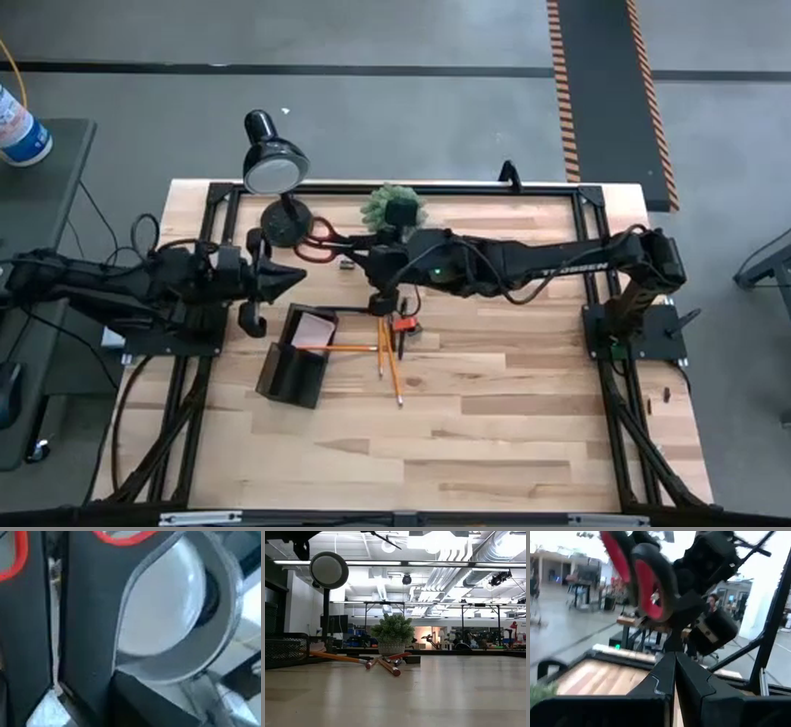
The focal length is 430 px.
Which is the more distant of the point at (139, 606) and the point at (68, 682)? The point at (139, 606).
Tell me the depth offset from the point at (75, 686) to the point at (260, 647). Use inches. 152 inches.
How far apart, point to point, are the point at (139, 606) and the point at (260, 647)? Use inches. 149 inches.
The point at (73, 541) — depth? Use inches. 4 inches.
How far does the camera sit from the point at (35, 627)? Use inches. 4 inches.
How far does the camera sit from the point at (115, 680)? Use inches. 4 inches.
